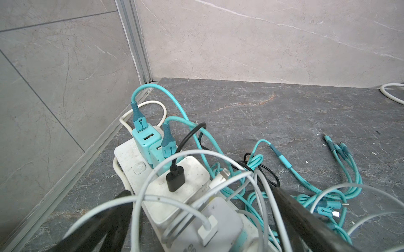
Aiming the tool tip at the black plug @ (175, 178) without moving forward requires 0.8 inches to the left and 0.1 inches up.
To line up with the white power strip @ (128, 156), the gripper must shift left.
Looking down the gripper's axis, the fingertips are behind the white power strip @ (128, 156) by 4.2 inches.
